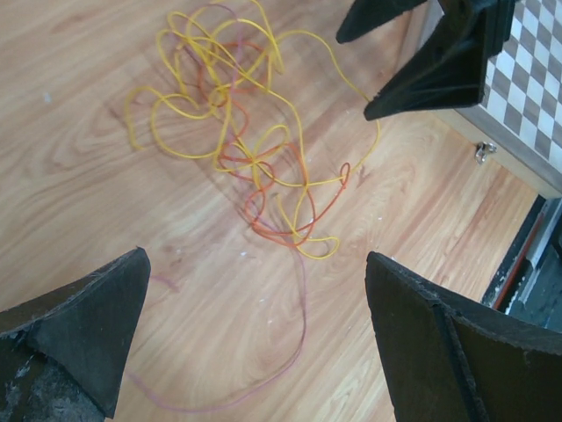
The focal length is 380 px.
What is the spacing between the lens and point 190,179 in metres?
0.284

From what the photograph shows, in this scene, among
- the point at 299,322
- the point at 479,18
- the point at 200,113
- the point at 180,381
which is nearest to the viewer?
the point at 479,18

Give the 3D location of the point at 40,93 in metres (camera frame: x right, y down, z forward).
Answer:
(-0.159, -0.078, 0.240)

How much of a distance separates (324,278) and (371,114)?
0.462 feet

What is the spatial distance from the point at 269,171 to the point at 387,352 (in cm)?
21.4

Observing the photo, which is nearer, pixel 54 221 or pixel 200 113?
pixel 54 221

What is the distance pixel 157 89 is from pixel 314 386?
10.55 inches

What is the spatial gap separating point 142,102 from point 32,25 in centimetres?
8.4

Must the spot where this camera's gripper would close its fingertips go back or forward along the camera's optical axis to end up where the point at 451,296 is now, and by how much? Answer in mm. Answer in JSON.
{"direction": "back", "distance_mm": 47}

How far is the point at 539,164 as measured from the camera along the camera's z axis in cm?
47.5

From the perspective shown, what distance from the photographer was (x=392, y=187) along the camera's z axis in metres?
0.385

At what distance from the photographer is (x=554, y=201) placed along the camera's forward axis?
527mm

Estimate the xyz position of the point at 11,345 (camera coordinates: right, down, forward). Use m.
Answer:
(-0.047, 0.024, 0.063)

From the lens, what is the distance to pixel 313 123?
1.136 feet

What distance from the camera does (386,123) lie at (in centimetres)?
39.1

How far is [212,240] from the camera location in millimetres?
287

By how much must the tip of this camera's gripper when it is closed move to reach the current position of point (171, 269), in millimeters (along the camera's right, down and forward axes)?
(-69, 23, 121)

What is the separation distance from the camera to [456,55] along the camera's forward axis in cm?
24.2

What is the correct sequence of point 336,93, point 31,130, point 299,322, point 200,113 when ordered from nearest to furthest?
1. point 31,130
2. point 200,113
3. point 299,322
4. point 336,93

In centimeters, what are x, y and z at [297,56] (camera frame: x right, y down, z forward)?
(1.4, -14.0, 34.7)

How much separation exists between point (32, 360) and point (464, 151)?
0.466 m

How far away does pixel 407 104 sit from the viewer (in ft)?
0.941

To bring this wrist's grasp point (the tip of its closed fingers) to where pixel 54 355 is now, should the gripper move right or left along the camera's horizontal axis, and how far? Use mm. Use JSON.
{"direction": "left", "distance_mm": 38}

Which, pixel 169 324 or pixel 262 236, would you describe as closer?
pixel 169 324

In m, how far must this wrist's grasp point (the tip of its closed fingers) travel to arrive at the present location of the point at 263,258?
0.159

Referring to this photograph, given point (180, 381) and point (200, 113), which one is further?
point (200, 113)

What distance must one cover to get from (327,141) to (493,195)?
0.243m
